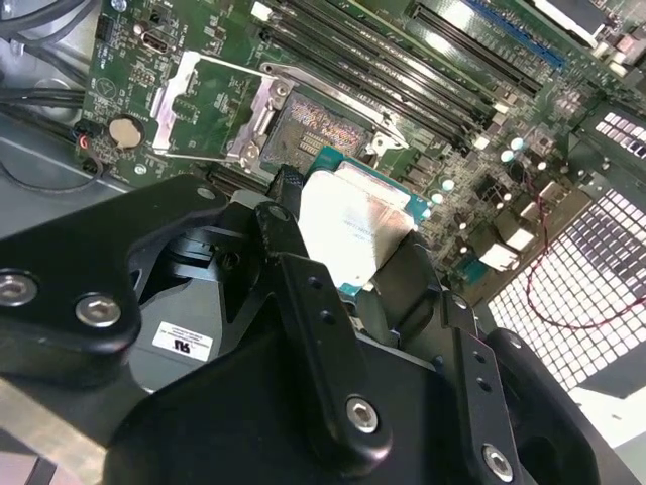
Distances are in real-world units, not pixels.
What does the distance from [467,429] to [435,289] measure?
0.187ft

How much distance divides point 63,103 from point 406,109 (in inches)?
8.83

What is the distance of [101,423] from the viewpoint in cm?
5.5

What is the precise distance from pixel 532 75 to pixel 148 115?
24.0 cm

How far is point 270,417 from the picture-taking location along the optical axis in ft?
0.20

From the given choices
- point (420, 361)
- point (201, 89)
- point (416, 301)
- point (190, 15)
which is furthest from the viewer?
point (201, 89)

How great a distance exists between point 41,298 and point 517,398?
0.347 ft

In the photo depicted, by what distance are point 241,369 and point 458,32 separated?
0.22 metres

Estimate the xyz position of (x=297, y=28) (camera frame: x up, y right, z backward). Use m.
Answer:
(0.119, -0.013, -0.225)

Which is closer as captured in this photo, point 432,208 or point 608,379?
point 608,379

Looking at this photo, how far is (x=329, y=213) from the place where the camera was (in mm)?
141

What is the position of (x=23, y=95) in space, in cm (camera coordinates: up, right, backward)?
(9.4, -19.2, -25.6)

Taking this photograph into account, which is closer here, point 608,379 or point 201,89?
point 608,379

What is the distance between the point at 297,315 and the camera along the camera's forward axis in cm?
7.5

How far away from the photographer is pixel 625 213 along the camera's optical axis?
22.4 centimetres

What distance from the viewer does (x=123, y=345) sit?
0.06 meters

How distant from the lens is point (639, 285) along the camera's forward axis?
201 millimetres

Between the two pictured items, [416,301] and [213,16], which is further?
[213,16]

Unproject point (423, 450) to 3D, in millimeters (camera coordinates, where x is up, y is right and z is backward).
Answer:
(-37, 18, -70)

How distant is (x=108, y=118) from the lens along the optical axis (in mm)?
259

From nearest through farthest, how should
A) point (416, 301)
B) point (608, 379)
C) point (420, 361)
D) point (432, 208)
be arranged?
1. point (420, 361)
2. point (416, 301)
3. point (608, 379)
4. point (432, 208)

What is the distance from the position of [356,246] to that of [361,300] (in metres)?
0.18

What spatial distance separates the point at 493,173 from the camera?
10.84 inches
